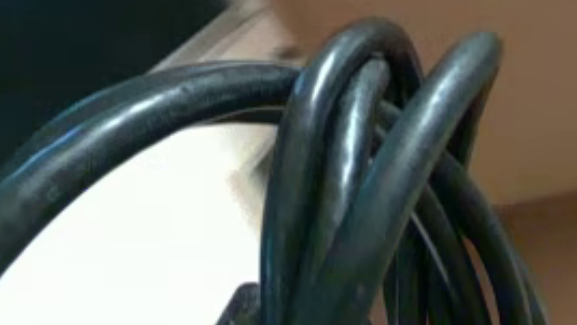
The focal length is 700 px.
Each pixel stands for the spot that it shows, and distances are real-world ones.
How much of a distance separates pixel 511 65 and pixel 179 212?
428 millimetres

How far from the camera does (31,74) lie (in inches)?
27.65

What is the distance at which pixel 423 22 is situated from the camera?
2.795ft

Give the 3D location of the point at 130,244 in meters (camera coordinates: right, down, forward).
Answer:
(-0.149, 0.075, 0.680)

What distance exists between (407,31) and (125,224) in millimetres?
421

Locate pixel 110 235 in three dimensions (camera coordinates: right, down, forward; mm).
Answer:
(-164, 66, 665)

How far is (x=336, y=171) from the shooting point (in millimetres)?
86

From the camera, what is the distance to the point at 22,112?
0.687 m

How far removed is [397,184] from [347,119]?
13 millimetres

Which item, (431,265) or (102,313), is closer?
(431,265)

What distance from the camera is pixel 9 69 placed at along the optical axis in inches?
26.95

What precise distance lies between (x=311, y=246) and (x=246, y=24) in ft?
2.801

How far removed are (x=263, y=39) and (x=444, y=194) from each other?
825 mm

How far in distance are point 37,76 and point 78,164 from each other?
66.9 centimetres

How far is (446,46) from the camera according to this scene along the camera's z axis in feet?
2.809

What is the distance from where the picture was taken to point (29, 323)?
1.927ft

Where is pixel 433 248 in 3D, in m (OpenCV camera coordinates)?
(0.025, 0.014, 0.122)

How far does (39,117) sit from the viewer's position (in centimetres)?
70.0

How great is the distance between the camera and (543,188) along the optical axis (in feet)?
2.986
